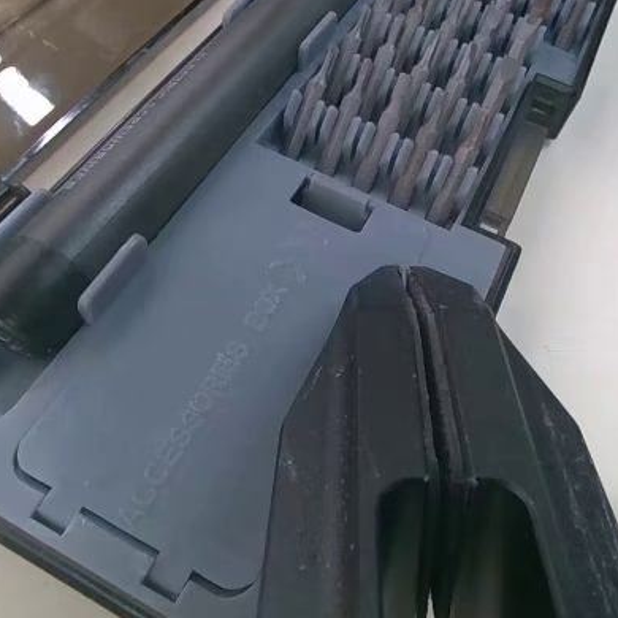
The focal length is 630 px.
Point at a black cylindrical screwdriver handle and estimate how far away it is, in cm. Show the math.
Location: (189, 127)
Endpoints: (165, 85), (233, 143)
Span in pixels = √((233 - 165)² + (143 - 85)²) = 89 px
Physical span ≈ 1.6 cm
Depth = focal length × physical span / span in pixels = 630 × 1.6 / 89 = 11.3 cm
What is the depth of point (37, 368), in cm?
9.2
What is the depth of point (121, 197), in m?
0.100
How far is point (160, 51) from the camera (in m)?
0.155
